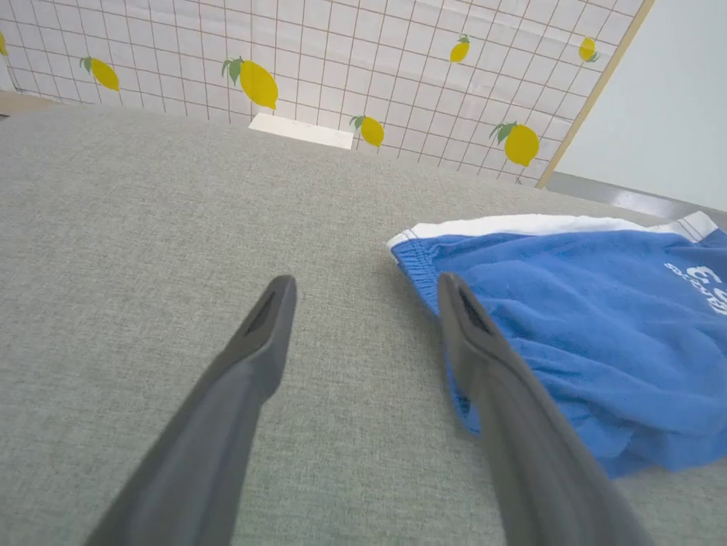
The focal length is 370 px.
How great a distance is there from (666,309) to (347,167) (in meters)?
0.24

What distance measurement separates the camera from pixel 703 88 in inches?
34.17

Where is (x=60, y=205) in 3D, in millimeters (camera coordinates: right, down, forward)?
(-185, -41, 214)

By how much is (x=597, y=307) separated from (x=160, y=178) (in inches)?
11.00

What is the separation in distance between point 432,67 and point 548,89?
0.777 ft

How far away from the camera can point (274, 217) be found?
0.774 feet

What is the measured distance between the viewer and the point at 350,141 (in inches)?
30.74

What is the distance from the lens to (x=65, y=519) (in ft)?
0.39

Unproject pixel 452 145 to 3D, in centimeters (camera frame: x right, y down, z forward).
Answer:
(19.7, -28.3, 81.9)

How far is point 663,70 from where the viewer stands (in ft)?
2.77

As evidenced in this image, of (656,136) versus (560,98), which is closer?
(560,98)

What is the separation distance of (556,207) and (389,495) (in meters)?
0.29

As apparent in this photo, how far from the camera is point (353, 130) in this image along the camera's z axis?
80.6 centimetres

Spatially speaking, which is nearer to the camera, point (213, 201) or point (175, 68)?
point (213, 201)

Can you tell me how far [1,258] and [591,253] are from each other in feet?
1.12

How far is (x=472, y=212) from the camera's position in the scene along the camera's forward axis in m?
0.29

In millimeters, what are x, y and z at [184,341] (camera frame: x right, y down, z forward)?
(-82, 31, 167)

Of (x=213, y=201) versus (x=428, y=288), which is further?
(x=213, y=201)

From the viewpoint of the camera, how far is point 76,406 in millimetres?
141

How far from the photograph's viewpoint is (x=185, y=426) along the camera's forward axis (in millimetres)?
65

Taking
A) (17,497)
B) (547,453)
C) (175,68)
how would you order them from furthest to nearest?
(175,68) → (17,497) → (547,453)

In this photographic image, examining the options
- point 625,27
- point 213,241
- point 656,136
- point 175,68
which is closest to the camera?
point 213,241

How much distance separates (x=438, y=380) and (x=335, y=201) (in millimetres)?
143
